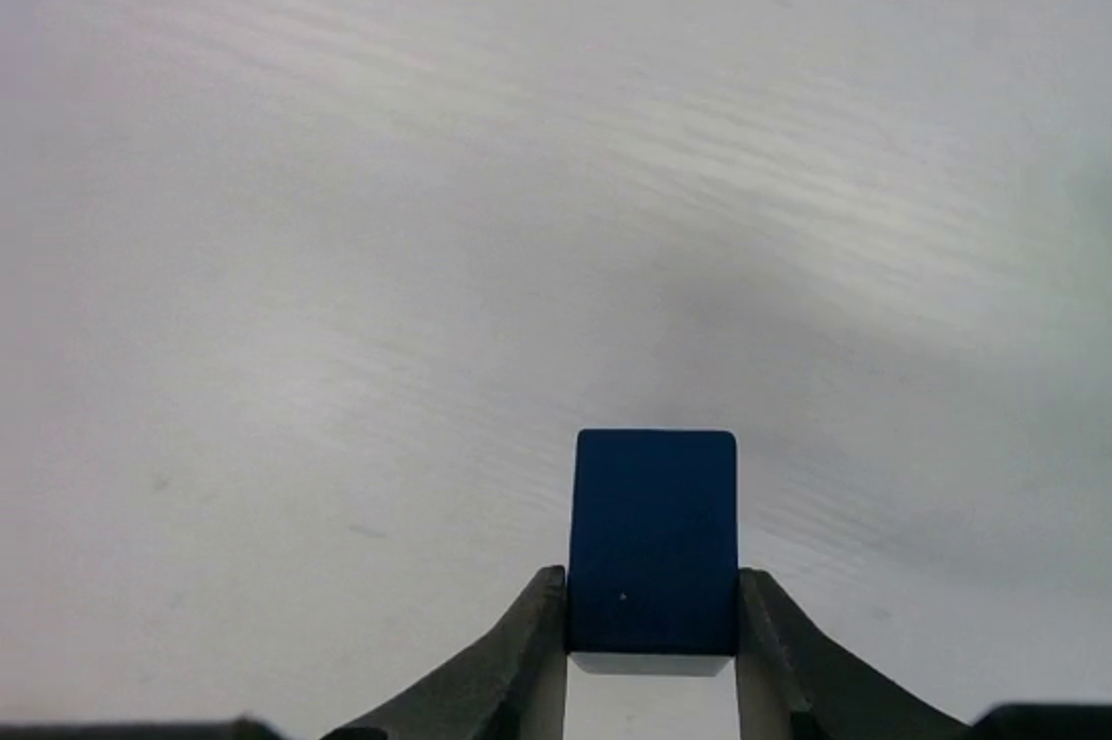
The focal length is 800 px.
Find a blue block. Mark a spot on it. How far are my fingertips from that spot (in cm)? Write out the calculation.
Where the fingertips would meet: at (659, 566), depth: about 14.9 cm
Blue block: at (651, 537), depth: about 14.1 cm
Ahead = object depth - fingertip depth = 14.1 - 14.9 = -0.8 cm
Right of the fingertips: about -0.1 cm
Down from the fingertips: about -0.6 cm
Straight-line distance = sqrt(ahead^2 + right^2 + down^2) = sqrt((-0.8)^2 + (-0.1)^2 + (-0.6)^2) = 1.0 cm
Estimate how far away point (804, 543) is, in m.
0.225
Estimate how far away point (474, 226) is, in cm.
20.8
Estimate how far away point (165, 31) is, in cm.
19.7
